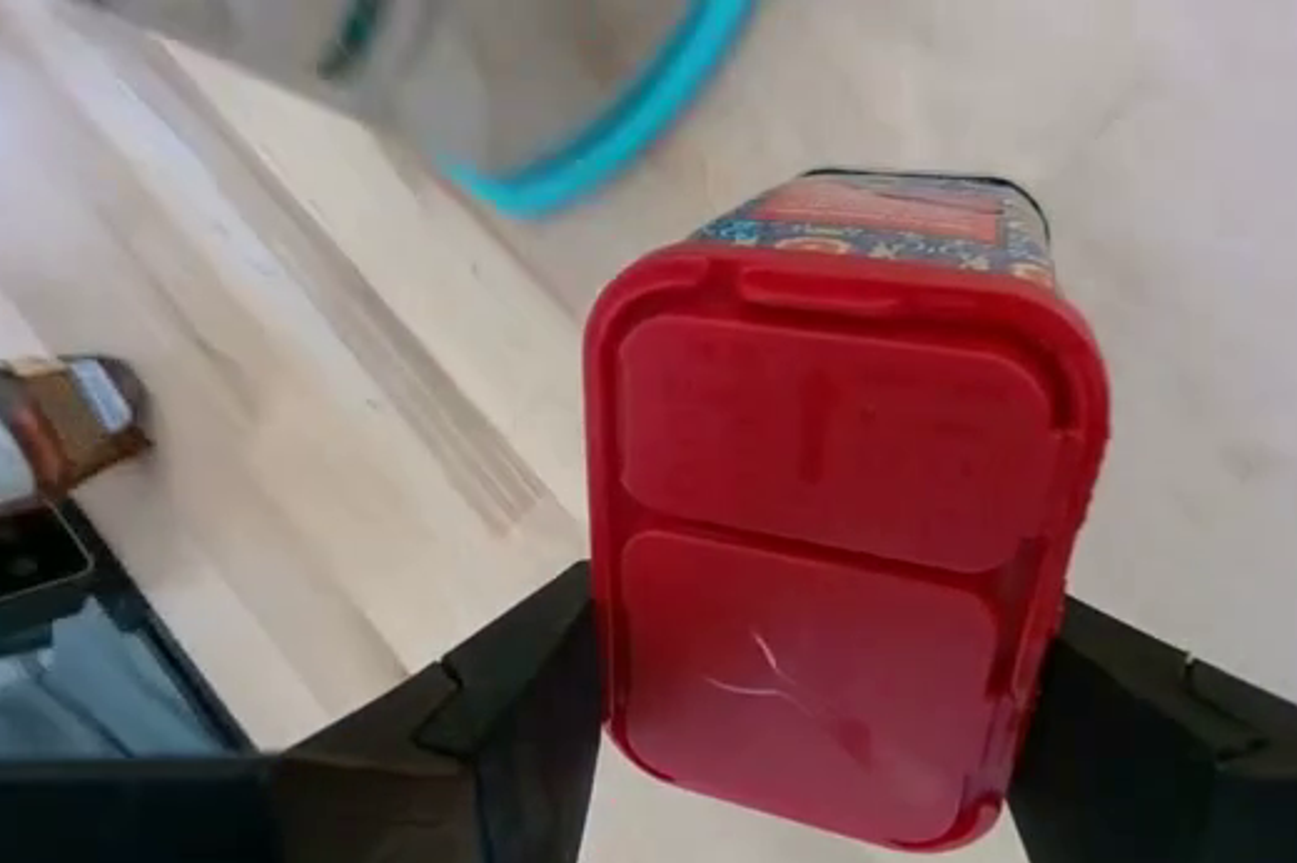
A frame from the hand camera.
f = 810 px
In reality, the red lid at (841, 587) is 1.8 inches wide.
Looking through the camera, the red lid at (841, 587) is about 3.2 inches away.
